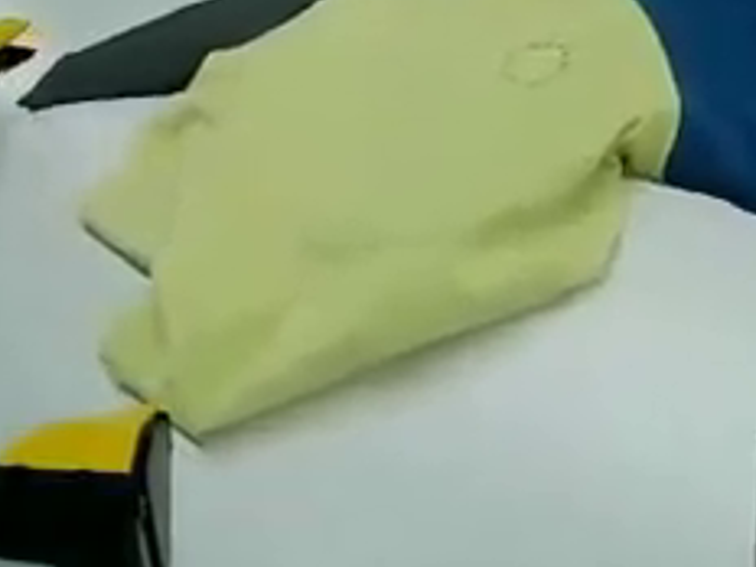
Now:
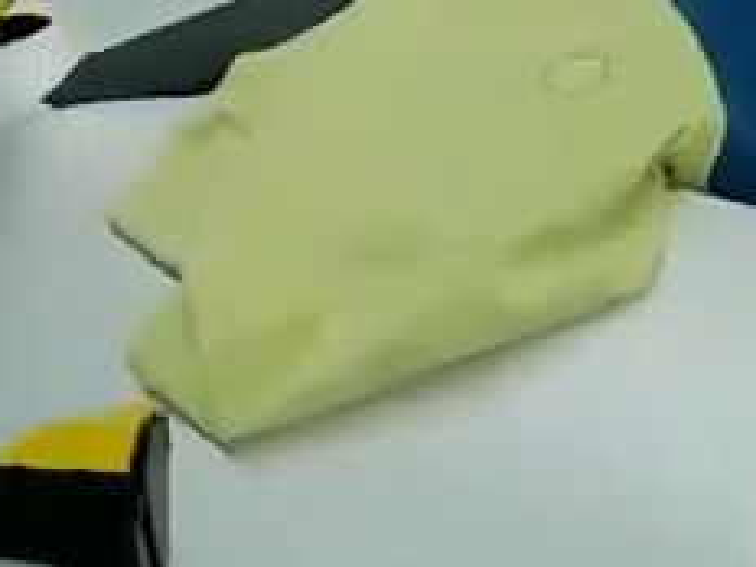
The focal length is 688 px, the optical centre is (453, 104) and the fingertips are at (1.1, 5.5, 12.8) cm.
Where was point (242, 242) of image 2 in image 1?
[210, 237]
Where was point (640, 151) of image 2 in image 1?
[596, 140]
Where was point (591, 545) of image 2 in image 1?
[555, 530]
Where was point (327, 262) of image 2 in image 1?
[289, 255]
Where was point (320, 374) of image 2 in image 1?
[278, 366]
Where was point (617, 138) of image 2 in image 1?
[574, 127]
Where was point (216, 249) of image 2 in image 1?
[185, 245]
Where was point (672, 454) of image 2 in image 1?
[635, 438]
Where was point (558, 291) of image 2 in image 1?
[518, 276]
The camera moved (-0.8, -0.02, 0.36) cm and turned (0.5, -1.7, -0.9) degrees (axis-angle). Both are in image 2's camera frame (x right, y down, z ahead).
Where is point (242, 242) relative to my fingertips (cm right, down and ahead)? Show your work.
Match in image 1: (210, 237)
Lens distortion: too large to triangulate
Depth by eye ~ 26.5 cm
Right of the camera ~ -8.5 cm
Down from the camera ~ 5.6 cm
From the fingertips = (right, down, depth) - fingertips = (-8.5, 5.6, 26.5) - (1.1, 5.5, 12.8) = (-9.6, 0.1, 13.7) cm
Between the fingers? no
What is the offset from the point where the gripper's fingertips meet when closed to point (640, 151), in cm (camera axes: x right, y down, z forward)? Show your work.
Match in image 1: (596, 140)
Lens distortion: too large to triangulate
Depth by eye ~ 23.5 cm
Right of the camera ~ 6.6 cm
Down from the camera ~ 1.6 cm
From the fingertips = (right, down, depth) - fingertips = (6.6, 1.6, 23.5) - (1.1, 5.5, 12.8) = (5.5, -3.9, 10.7) cm
Between the fingers? no
